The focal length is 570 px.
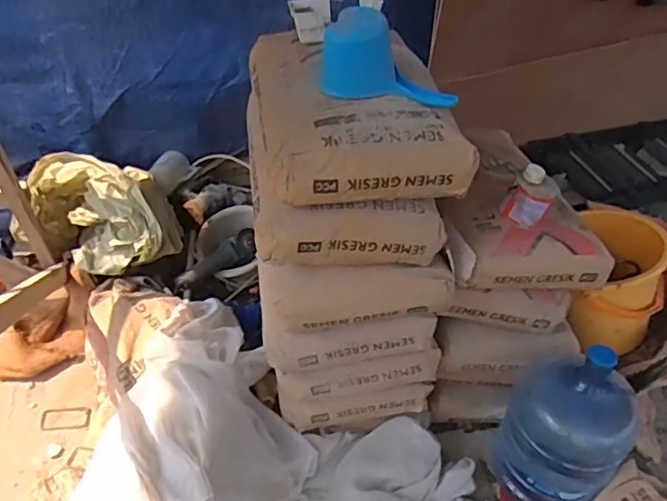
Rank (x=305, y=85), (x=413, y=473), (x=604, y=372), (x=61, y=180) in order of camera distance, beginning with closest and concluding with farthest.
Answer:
(x=305, y=85), (x=604, y=372), (x=413, y=473), (x=61, y=180)

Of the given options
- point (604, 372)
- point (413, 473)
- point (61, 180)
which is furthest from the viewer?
point (61, 180)

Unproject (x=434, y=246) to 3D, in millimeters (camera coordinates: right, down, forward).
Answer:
(190, -7, 1080)

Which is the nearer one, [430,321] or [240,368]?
[430,321]

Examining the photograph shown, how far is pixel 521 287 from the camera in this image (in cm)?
124.3

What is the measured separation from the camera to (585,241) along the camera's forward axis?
1225mm

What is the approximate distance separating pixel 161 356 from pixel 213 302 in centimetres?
24.6

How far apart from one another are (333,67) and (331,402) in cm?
74.2

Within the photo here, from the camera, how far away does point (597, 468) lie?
1253 millimetres

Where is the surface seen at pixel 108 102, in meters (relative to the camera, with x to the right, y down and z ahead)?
(-0.669, -0.441, 1.709)

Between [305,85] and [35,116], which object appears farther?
[35,116]

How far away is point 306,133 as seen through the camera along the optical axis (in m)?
0.96

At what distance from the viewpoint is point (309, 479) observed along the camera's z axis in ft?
4.29

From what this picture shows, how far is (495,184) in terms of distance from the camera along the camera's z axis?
3.949 ft

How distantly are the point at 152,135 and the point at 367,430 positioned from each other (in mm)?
1122

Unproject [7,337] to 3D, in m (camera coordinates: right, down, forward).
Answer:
(-0.867, 0.232, 1.529)

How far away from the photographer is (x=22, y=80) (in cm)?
159.4

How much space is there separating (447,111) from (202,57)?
1.01 m

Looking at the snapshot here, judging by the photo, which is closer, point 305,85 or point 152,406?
point 305,85

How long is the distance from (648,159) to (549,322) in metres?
1.15

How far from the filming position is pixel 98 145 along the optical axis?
1.77 meters

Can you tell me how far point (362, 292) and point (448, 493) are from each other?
58.3 cm

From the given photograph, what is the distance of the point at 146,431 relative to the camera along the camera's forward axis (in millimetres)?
1131
